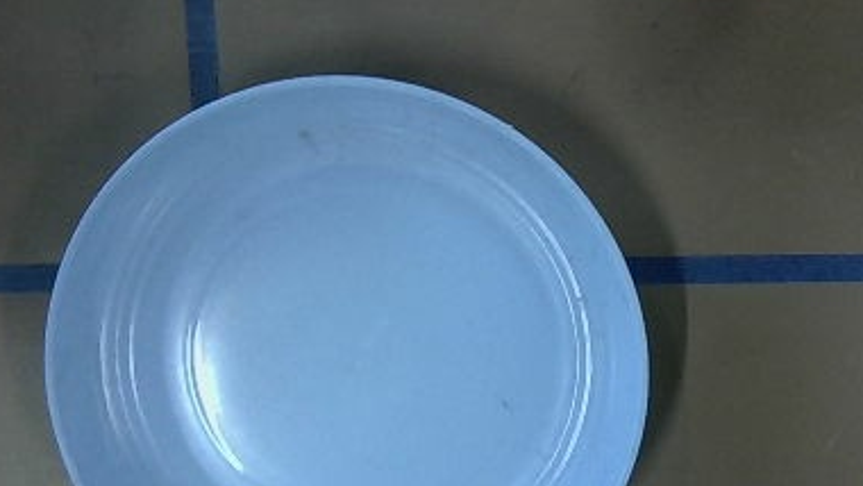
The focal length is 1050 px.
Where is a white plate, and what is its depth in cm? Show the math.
Location: (346, 344)
Opposite edges: (46, 366), (646, 366)
Apparent span = 646 - 46 = 600 px
Actual span ≈ 20.1 cm
Depth = focal length * actual span / apparent span = 1050 * 20.1 / 600 = 35.2 cm
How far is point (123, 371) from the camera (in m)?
0.362
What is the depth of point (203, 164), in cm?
34.8
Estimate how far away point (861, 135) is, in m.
0.358
